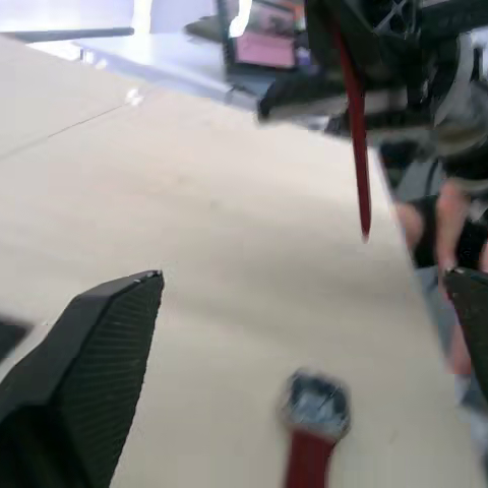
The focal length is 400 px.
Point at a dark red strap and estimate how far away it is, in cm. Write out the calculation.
Location: (310, 454)
Endpoints: (289, 458), (329, 463)
Size in pixels = √((329 - 289)² + (463 - 458)²) = 40 px
Physical size ≈ 1.8 cm
Depth = focal length · physical size / size in pixels = 400 · 1.8 / 40 = 18.0 cm
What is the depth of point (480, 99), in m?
0.264
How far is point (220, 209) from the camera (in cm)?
33.7
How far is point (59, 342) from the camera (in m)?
0.064
